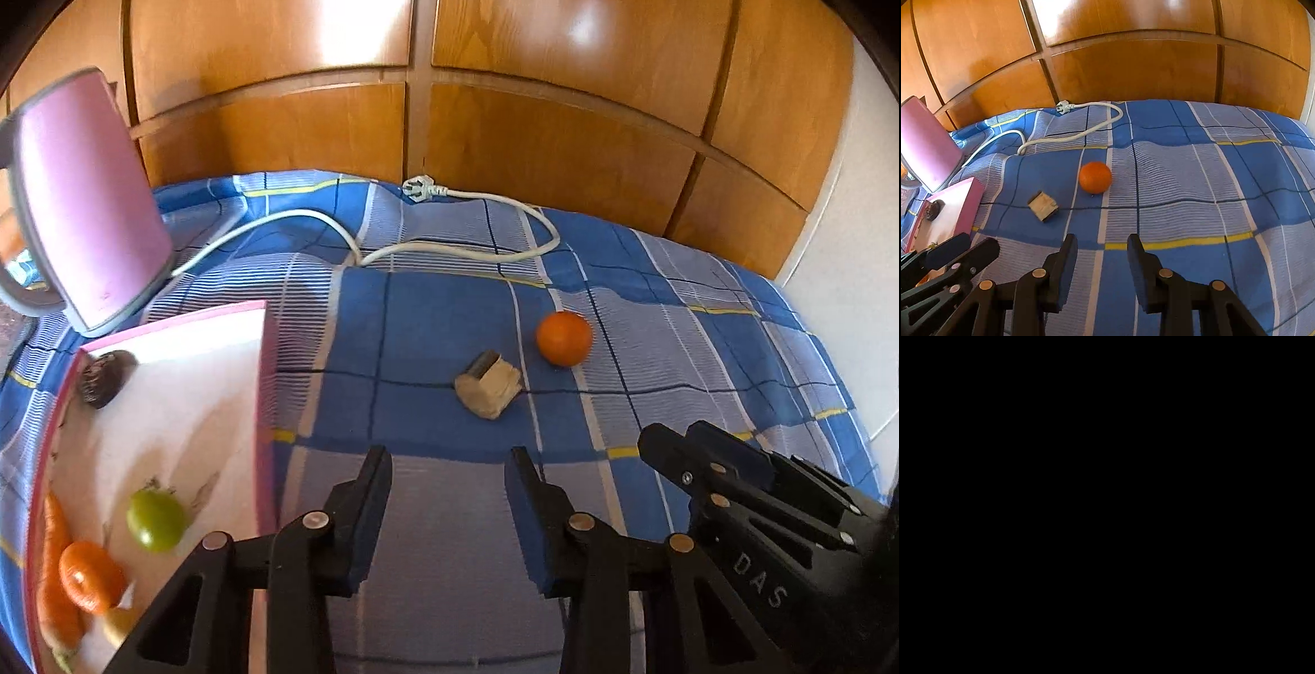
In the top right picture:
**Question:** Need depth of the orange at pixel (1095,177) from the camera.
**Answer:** Approximately 204 millimetres.

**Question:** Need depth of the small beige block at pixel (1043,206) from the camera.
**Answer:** Approximately 188 millimetres.

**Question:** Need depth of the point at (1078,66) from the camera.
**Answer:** Approximately 349 millimetres.

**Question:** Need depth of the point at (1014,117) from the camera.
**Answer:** Approximately 413 millimetres.

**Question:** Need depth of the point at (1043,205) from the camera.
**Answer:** Approximately 188 millimetres.

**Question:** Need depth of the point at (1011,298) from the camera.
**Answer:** Approximately 54 millimetres.

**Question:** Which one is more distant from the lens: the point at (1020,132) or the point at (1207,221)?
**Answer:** Probably the point at (1020,132).

